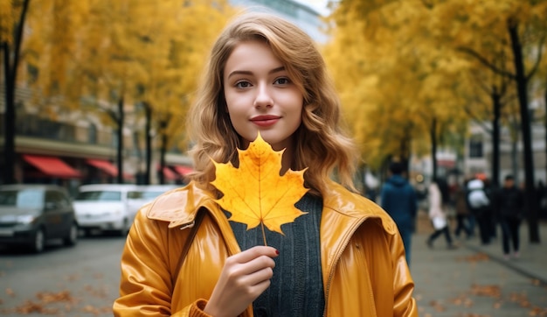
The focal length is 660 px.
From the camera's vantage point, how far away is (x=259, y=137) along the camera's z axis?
1721 millimetres

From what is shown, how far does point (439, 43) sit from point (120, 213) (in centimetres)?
1186

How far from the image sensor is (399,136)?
32562 millimetres

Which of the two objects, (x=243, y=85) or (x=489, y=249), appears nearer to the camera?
(x=243, y=85)

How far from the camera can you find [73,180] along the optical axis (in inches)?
1612

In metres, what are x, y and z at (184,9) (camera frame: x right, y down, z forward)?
(-3.92, -6.59, 29.05)

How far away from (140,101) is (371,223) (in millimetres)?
27627

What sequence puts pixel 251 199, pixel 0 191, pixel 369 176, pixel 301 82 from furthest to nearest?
pixel 369 176, pixel 0 191, pixel 301 82, pixel 251 199

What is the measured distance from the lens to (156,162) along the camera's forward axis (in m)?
55.1

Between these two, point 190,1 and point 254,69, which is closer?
point 254,69

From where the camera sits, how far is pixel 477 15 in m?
12.4

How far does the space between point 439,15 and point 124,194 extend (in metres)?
13.2

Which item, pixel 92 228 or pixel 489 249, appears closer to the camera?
pixel 489 249

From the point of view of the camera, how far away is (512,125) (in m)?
30.2

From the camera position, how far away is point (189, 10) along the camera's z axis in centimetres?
2922

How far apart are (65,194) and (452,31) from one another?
1129cm

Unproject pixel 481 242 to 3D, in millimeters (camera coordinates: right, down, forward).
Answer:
(6036, 2427, 19094)

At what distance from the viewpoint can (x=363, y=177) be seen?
5559 cm

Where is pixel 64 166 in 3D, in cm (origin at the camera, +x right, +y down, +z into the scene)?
(-1193, 47, 3744)

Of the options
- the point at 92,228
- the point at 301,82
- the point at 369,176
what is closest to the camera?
the point at 301,82

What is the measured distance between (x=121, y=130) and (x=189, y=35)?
5.25 meters

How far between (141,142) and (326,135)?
48.0m

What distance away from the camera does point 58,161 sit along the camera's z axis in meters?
37.6
